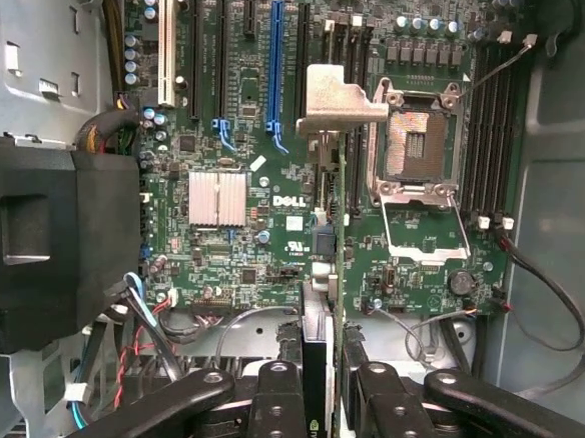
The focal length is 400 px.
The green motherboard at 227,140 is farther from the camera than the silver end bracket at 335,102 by one hundred eighty-two millimetres.
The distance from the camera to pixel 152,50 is three hundred two millimetres.
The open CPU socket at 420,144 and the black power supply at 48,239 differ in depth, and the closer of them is the black power supply.
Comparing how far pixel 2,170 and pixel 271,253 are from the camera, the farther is pixel 271,253.
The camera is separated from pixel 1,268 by one hundred seventy-seven millimetres.
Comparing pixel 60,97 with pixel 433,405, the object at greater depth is pixel 60,97.
